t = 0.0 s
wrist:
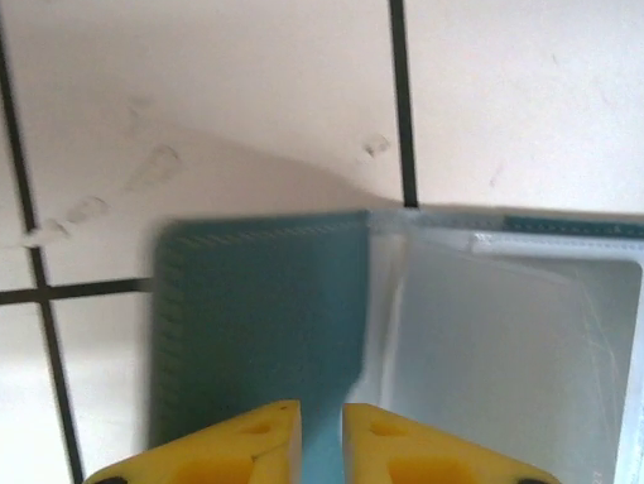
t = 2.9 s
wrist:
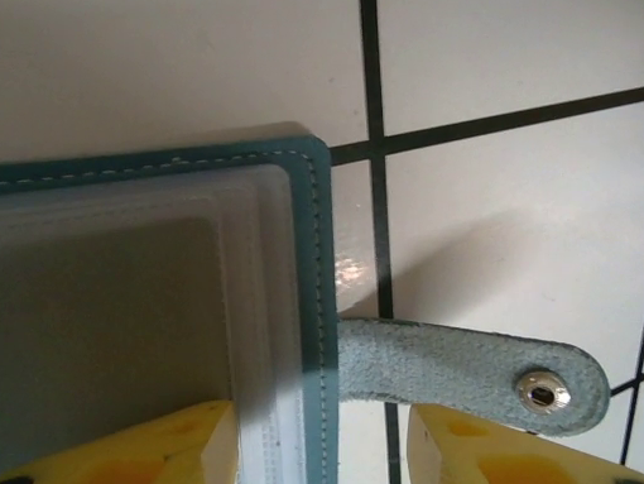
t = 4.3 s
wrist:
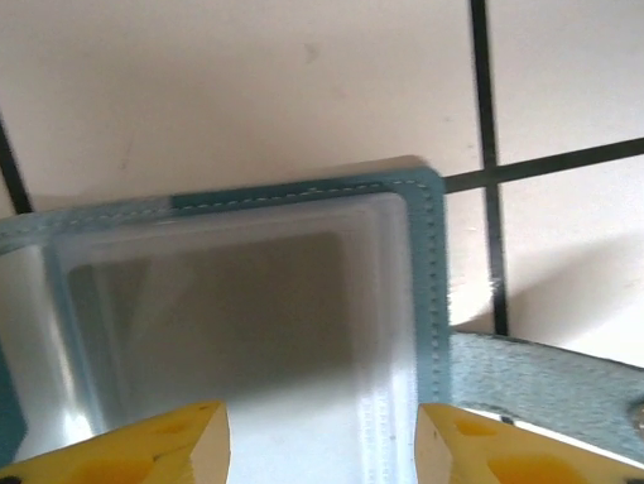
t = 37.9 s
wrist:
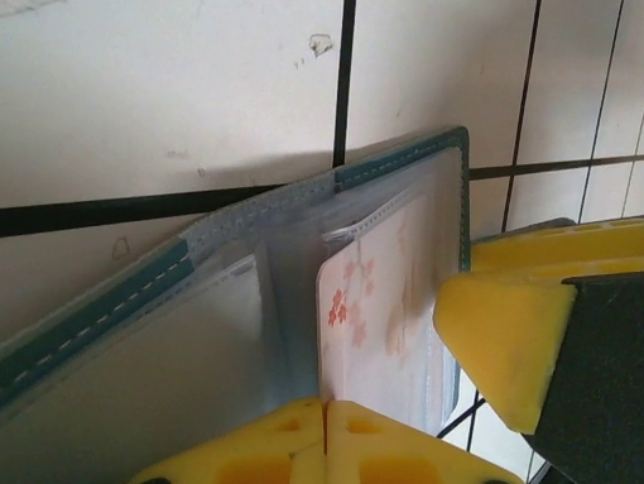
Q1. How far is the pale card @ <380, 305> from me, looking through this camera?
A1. The depth is 12.3 cm.

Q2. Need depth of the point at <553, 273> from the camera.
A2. It's 11.5 cm away.

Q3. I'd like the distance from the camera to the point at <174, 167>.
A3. Somewhere near 8.3 cm.

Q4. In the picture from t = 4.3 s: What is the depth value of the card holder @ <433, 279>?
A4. Depth: 11.5 cm.

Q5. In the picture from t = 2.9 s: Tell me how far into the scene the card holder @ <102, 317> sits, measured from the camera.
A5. Roughly 8.4 cm.

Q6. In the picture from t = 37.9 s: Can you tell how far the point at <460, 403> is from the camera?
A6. It's roughly 19.8 cm from the lens.

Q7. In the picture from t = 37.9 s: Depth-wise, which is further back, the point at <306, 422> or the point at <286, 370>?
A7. The point at <286, 370> is more distant.

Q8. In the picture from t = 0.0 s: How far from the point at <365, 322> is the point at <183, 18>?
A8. Estimated: 9.1 cm.

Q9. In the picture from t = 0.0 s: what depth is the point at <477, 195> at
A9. 13.2 cm, roughly.

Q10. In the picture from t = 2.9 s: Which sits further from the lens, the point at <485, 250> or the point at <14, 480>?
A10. It would be the point at <485, 250>.

